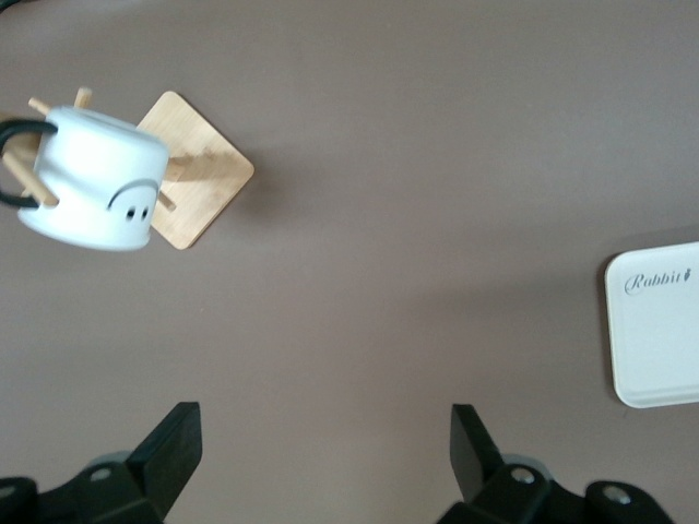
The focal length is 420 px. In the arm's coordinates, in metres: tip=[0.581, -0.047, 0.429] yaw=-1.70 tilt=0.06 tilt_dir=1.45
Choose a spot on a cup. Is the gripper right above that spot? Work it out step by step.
Cup: at (99, 181)
Where the gripper would land: (365, 283)
Gap right in the picture ≈ -0.184 m
Gap up in the picture ≈ 0.114 m
Picture right, in the arm's axes = (cos(yaw), sin(yaw)) = (cos(-1.70), sin(-1.70)) = (-0.129, -0.992)
Picture up, in the arm's axes = (-sin(yaw), cos(yaw)) = (0.992, -0.129)
Move = gap right × picture right + gap up × picture up = -0.184 × (-0.129, -0.992) + 0.114 × (0.992, -0.129) = (0.137, 0.168) m
New position = tip + move = (0.581, -0.047) + (0.137, 0.168) = (0.718, 0.121) m
Length of the move = √(0.137² + 0.168²) = 0.217 m
Lined up (within 0.02 m)? 0.217 ≥ 0.02, so no
